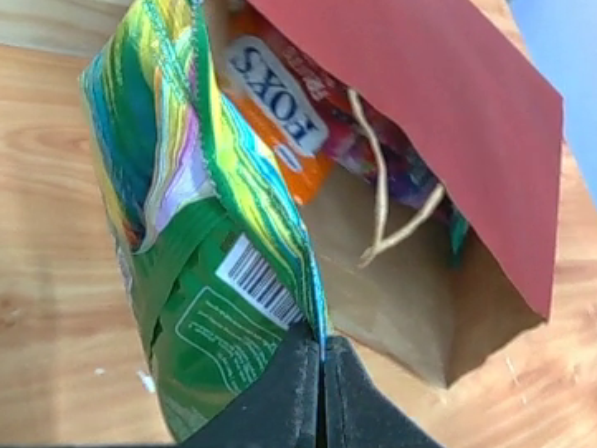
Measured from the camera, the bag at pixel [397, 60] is 363 millimeters away.
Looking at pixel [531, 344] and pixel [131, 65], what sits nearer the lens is pixel [131, 65].
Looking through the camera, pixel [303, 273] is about 145 millimeters away.
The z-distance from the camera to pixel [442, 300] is 519 millimeters.
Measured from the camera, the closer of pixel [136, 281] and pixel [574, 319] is pixel [136, 281].
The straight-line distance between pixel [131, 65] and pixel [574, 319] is 595 millimeters.
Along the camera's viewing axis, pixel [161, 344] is 168 millimeters out.
